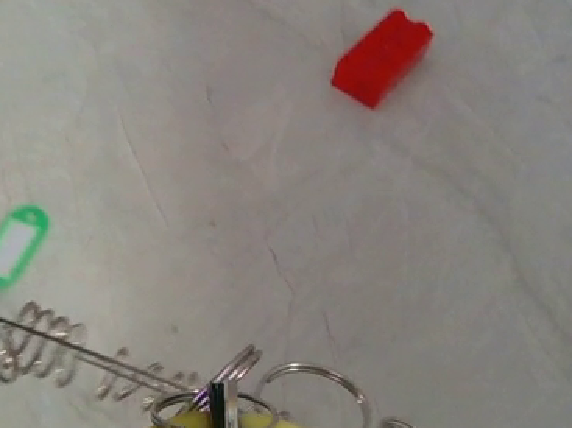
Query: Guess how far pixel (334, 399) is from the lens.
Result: 10.8 inches.
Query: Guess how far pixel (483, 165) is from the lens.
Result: 14.2 inches.
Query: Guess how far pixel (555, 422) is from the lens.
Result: 11.2 inches.
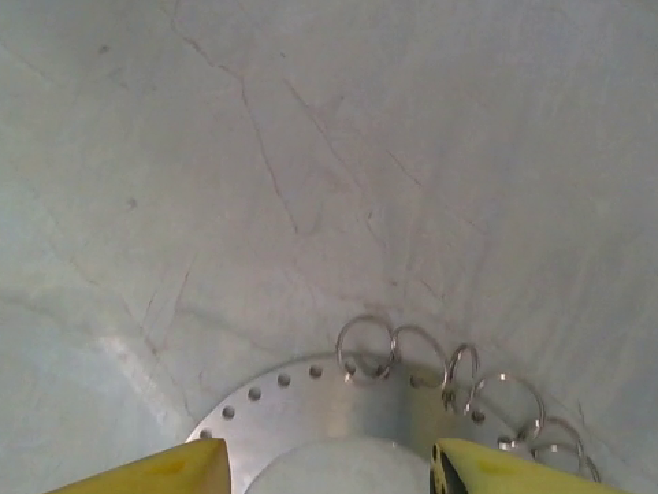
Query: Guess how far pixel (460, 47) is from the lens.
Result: 7.5 inches.
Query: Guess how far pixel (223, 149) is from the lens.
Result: 7.7 inches.
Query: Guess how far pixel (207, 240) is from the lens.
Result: 7.6 inches.
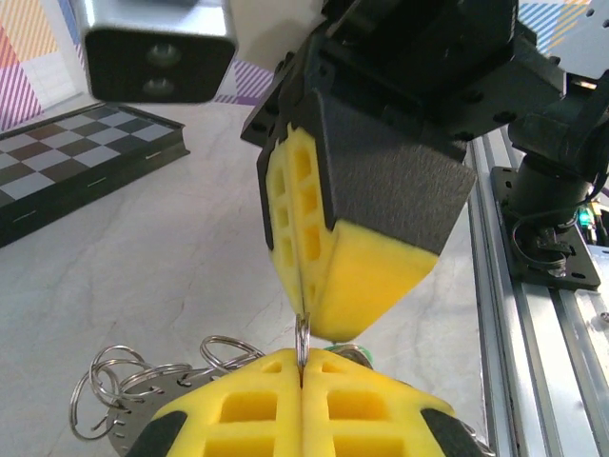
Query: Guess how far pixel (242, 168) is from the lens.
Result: 19.5 inches.
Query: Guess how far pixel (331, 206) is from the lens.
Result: 3.7 inches.
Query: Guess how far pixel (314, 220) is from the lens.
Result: 4.2 inches.
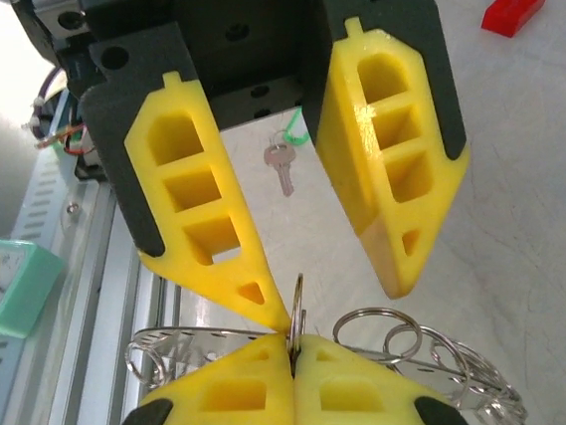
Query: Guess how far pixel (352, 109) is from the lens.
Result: 3.6 inches.
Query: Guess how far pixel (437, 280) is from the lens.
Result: 10.0 inches.
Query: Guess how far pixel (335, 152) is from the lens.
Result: 4.6 inches.
